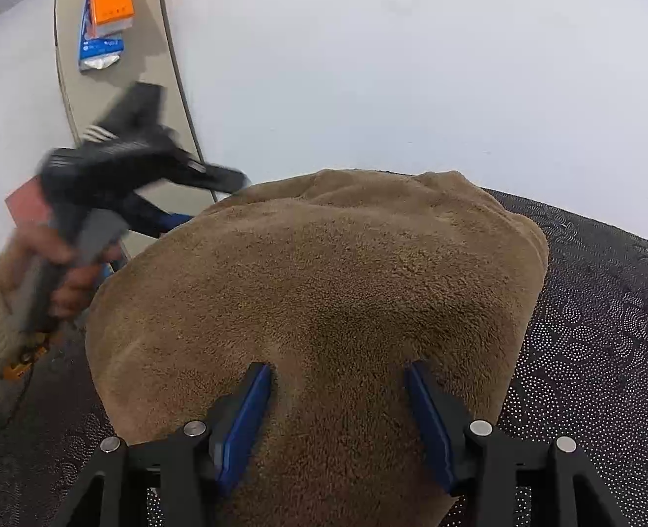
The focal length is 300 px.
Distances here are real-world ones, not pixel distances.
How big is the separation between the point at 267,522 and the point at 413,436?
62mm

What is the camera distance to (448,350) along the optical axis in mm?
104

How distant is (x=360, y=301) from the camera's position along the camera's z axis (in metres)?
0.119

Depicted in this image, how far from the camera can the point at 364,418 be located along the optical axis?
3.77 inches

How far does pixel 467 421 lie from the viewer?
0.240 feet

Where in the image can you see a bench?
(628,349)

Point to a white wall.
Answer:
(432, 69)

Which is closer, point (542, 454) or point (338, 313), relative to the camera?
point (542, 454)

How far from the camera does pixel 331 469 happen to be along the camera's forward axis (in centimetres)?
8.5

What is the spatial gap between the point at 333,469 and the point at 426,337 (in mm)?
60

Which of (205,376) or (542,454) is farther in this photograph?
(205,376)

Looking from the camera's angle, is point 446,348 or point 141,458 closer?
point 141,458

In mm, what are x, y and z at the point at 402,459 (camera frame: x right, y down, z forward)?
(27, 67, 85)

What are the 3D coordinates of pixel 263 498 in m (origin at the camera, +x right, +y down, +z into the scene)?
(-0.022, 0.082, 0.080)

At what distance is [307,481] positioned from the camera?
0.083m

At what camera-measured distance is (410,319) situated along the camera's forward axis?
0.112 meters

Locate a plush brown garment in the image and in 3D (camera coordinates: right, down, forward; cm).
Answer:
[323, 300], at (0.0, 1.5, 12.2)

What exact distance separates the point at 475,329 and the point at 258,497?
0.339 feet

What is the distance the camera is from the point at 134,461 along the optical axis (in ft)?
0.188
